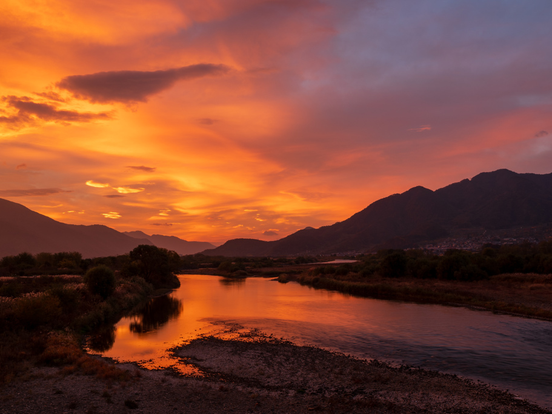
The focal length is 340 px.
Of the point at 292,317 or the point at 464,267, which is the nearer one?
the point at 292,317

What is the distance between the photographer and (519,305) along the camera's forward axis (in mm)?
48000

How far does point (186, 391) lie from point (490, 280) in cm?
7431

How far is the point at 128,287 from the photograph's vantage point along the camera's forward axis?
65.3 m

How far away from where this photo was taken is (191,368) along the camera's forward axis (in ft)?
81.7

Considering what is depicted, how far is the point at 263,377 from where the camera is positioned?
22.6 metres

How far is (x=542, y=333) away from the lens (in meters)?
34.9

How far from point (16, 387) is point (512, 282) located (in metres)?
80.1

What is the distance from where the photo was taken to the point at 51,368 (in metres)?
22.4

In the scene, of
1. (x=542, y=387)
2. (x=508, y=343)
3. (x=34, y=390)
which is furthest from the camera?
(x=508, y=343)

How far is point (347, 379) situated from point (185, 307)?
40.7 m

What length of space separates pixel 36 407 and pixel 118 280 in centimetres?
5653

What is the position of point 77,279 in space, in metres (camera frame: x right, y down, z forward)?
(-39.39, 14.36, 65.99)

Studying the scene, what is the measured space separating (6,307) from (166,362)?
1798 cm

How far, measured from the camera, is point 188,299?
67.5 meters

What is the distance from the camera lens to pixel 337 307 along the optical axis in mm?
53851

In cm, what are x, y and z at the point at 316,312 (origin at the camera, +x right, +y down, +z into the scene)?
(584, 1541, 4963)

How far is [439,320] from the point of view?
42.4 metres

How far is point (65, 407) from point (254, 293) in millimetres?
61072

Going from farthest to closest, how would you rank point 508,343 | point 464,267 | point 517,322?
point 464,267, point 517,322, point 508,343

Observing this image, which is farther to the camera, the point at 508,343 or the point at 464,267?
the point at 464,267

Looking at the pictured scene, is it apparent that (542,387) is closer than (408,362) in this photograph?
Yes

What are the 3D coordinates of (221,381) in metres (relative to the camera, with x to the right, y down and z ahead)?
(-3.57, 11.38, 21.97)
